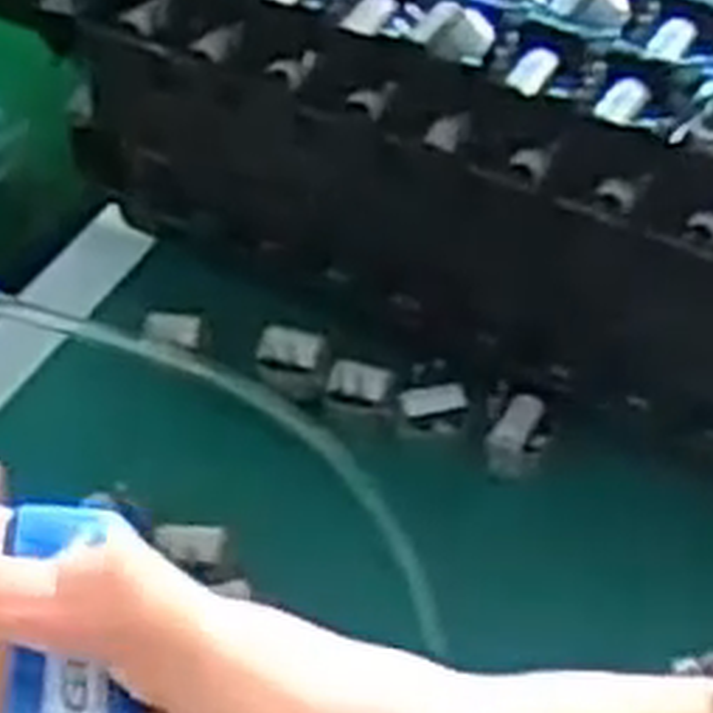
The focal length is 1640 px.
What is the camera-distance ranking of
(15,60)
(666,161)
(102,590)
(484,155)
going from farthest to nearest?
(15,60)
(484,155)
(666,161)
(102,590)

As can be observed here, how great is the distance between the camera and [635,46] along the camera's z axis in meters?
0.530

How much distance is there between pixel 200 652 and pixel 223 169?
35.1 cm

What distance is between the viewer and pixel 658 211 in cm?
51.0

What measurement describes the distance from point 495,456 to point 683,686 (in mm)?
231

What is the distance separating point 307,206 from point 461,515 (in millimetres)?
126

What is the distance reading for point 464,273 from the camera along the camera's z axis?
0.587 m

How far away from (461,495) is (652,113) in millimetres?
158

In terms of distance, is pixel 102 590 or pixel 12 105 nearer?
pixel 102 590

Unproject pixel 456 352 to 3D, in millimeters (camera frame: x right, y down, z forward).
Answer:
(37, -2, 617)

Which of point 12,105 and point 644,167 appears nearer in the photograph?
point 644,167

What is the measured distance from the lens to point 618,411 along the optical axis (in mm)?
575

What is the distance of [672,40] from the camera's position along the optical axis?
527 mm

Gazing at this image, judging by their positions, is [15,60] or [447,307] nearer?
[447,307]

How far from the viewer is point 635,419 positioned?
0.573 meters

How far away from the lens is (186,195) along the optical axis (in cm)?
63.8

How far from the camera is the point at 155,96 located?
1.988 ft

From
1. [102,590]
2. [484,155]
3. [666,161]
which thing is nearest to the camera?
[102,590]

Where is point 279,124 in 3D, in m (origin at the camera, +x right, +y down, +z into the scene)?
(-0.027, -0.082, 0.584)

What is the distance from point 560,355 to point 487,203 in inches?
2.56

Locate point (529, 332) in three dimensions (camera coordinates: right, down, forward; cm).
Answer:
(6.2, -0.8, 58.5)

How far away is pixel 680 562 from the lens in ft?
1.937
